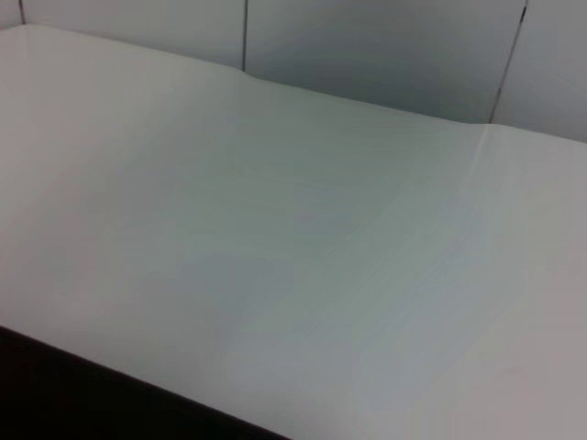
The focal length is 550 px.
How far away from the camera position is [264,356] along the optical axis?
1.242 ft

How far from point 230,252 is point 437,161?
1.017ft

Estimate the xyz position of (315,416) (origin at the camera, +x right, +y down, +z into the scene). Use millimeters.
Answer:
(10, 120, 342)

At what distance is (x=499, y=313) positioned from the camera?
44.2cm

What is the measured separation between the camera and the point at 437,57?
79.4cm

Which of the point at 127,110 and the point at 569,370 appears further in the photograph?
the point at 127,110

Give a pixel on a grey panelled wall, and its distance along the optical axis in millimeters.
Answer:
[385,47], 802 millimeters

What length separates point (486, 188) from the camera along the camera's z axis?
2.032 feet

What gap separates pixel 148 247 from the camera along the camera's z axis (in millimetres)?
469

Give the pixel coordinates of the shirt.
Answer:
(83, 395)

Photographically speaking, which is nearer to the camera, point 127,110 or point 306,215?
point 306,215

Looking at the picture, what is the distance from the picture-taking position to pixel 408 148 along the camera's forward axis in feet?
2.259

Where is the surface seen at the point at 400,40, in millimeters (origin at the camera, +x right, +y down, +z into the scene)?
(143, -257, 793)

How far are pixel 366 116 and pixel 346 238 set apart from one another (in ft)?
0.995

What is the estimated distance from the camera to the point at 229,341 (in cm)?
38.7

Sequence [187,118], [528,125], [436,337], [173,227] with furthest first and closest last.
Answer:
1. [528,125]
2. [187,118]
3. [173,227]
4. [436,337]

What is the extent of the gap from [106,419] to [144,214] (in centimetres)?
22.9

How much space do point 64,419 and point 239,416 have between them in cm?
9.9

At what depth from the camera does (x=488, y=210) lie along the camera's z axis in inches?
22.74
